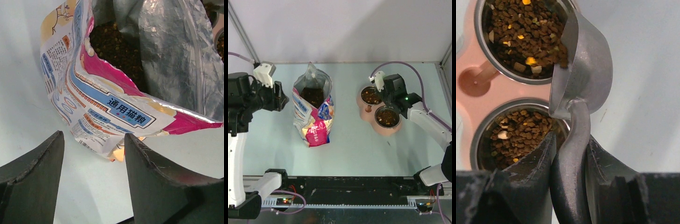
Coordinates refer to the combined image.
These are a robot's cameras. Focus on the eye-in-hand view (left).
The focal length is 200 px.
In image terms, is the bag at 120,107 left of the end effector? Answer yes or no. No.
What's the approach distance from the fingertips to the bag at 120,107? 70 millimeters.
